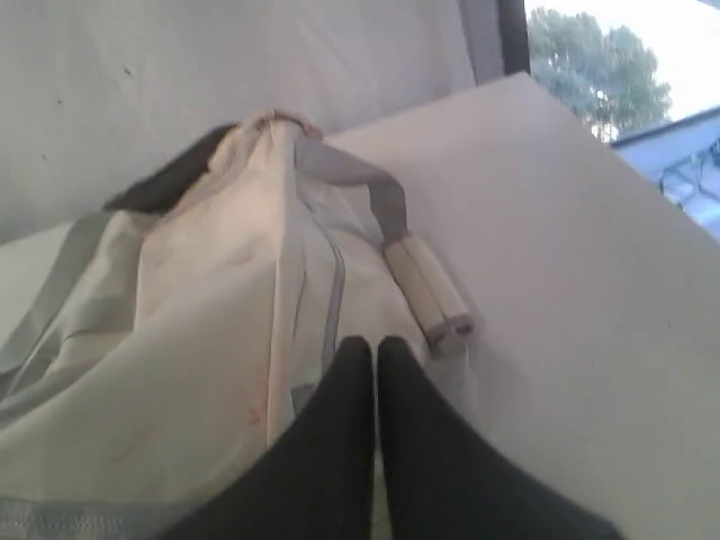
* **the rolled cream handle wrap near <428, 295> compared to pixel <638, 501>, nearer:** pixel <638, 501>
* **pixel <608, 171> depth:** 523 mm
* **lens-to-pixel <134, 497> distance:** 280 mm
